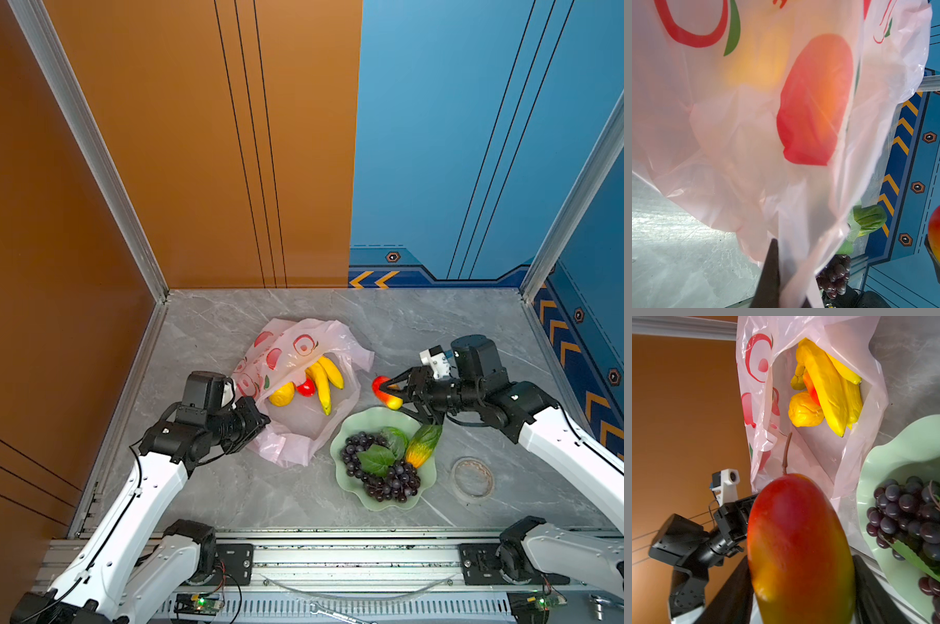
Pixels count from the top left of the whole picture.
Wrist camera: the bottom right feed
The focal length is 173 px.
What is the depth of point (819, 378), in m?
0.257
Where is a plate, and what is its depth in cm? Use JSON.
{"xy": [925, 441], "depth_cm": 17.7}
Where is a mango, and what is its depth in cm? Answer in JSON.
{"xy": [799, 545], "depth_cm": 7.1}
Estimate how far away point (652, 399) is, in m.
0.585
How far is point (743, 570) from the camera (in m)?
0.080
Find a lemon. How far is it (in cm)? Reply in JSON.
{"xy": [805, 410], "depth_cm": 33.5}
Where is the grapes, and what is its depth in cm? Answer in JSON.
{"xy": [908, 507], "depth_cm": 18.1}
